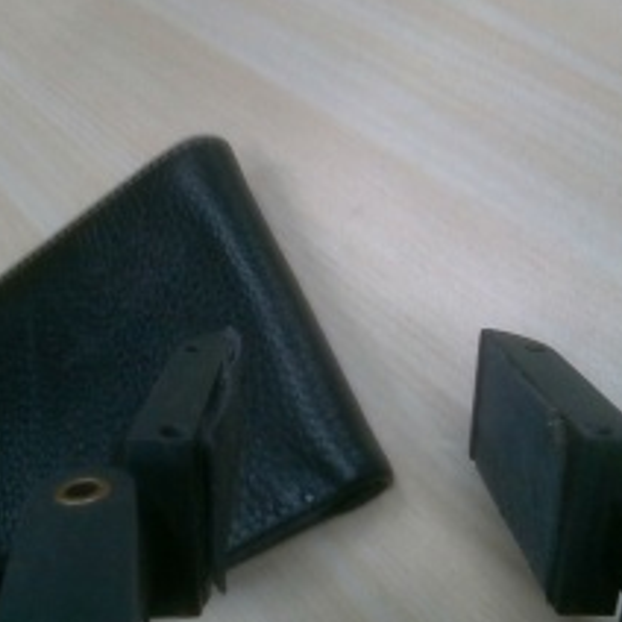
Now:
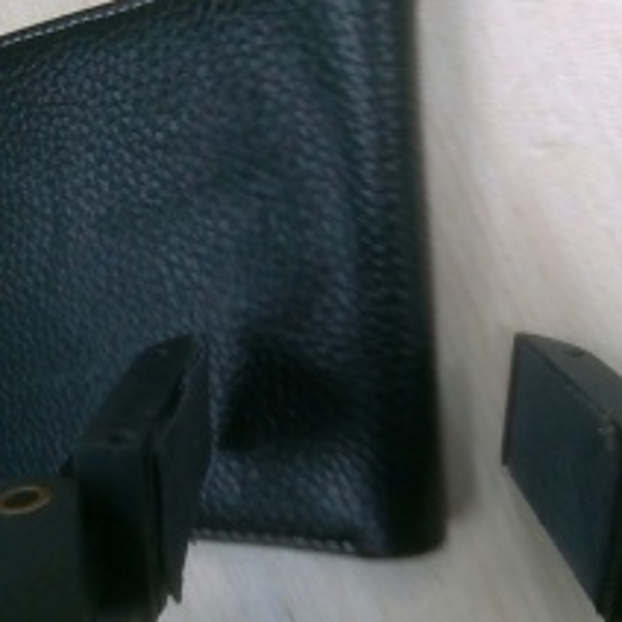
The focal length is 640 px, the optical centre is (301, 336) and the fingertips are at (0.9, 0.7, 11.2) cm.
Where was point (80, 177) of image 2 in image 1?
[46, 358]
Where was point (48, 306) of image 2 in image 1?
[28, 458]
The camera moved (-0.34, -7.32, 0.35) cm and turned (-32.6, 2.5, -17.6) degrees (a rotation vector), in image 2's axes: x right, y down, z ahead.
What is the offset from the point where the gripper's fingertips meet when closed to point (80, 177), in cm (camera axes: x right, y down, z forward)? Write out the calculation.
Match in image 1: (46, 358)
Lens distortion: small
With the camera's turn undone = (46, 358) rotated by (32.6, -2.5, 17.6) degrees = (28, -152)
Disparity in y = -152 - 177 = -329 px
Pixels from centre = -152 - 336 = -488 px
Depth = (focal length * move down - pixels from centre * move ahead) / disparity = (640 * (-7.32) - (-488) * 0.35) / (-329) = (-4684.8 - (-170.8)) / (-329) = -4514 / (-329) = 13.7 cm
Right of the camera = (x - centre x) * depth / focal length = (80 - 301) * 13.7 / 640 = -4.7 cm
Down from the camera = (y - centre y) * depth / focal length = (177 - 336) * 13.7 / 640 = -3.4 cm
Offset = (right, down, depth) - fingertips = (-4.7, -3.4, 13.7) - (0.9, 0.7, 11.2) = (-5.6, -4.1, 2.5) cm
Is that point where the fingertips would close? no
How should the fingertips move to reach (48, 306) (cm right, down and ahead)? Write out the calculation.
Match in image 1: (28, 458)
Lens distortion: small
With the camera's turn undone = (28, 458) rotated by (32.6, -2.5, 17.6) degrees = (-1, -25)
Disparity in y = -25 - 306 = -331 px
Pixels from centre = -25 - 336 = -361 px
Depth = (focal length * move down - pixels from centre * move ahead) / disparity = (640 * (-7.32) - (-361) * 0.35) / (-331) = (-4684.8 - (-126.35)) / (-331) = -4558.45 / (-331) = 13.8 cm
Right of the camera = (x - centre x) * depth / focal length = (48 - 301) * 13.8 / 640 = -5.5 cm
Down from the camera = (y - centre y) * depth / focal length = (306 - 336) * 13.8 / 640 = -0.6 cm
Offset = (right, down, depth) - fingertips = (-5.5, -0.6, 13.8) - (0.9, 0.7, 11.2) = (-6.4, -1.3, 2.6) cm
Is that point where the fingertips would close? no
